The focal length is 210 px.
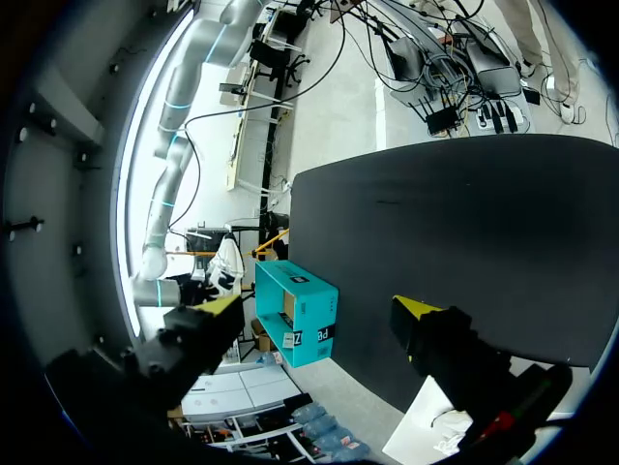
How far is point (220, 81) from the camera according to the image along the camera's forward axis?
269.2 cm

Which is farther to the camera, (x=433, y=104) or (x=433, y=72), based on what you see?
(x=433, y=104)

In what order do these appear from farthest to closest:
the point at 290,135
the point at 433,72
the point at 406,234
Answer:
1. the point at 290,135
2. the point at 433,72
3. the point at 406,234

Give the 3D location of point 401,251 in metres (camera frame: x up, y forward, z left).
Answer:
(-0.054, 0.440, -0.203)

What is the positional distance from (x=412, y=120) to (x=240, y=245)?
302.7 cm

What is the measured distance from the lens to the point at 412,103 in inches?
36.35

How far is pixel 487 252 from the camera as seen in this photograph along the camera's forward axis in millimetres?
266

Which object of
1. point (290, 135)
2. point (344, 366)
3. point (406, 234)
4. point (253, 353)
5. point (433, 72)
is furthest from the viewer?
point (253, 353)

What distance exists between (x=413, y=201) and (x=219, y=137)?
11.015 ft

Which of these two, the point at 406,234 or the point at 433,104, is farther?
the point at 433,104

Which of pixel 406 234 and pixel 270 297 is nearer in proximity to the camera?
pixel 406 234

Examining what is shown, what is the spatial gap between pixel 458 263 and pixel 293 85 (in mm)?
3570

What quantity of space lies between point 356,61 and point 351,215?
204.1 centimetres

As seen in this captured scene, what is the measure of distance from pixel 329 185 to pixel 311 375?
257.9 centimetres

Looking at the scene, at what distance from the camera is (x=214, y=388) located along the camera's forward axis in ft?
6.775

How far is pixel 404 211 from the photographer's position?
0.435 metres

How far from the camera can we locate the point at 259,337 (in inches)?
119.47

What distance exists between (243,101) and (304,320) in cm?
327.3

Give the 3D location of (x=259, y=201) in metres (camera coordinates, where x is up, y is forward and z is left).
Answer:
(0.459, 3.388, 0.933)

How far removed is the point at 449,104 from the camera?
2.562 ft

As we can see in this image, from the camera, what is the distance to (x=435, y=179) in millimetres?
365

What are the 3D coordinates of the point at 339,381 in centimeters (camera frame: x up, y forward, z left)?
(-164.3, 172.3, -27.6)

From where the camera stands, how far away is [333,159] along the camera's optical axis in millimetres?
1962
